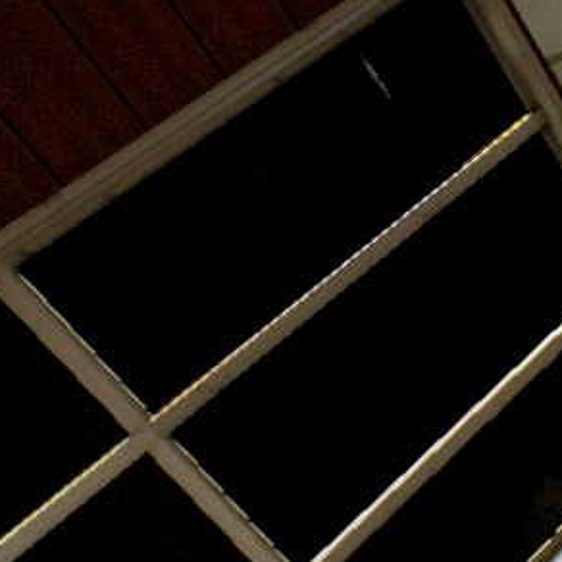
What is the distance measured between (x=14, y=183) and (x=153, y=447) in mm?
1612

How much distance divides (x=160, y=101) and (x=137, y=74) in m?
0.17

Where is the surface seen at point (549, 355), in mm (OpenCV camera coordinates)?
(1910, 524, 4133)

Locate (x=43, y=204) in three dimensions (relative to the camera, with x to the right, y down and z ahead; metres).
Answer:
(-1.14, -0.40, 3.36)

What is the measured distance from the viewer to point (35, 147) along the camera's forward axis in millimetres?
3342

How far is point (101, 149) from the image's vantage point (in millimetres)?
3388

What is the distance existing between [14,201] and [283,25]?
5.45 ft

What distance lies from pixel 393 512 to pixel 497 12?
330cm

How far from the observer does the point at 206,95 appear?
3.40 m

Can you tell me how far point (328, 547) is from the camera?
13.4 ft

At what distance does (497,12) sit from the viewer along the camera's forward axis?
3.60m

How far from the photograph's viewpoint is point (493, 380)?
415cm

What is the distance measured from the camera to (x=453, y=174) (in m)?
3.90

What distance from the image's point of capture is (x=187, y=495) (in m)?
3.91

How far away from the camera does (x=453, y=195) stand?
3.85 meters

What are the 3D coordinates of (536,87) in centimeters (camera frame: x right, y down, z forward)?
(170, -130, 377)
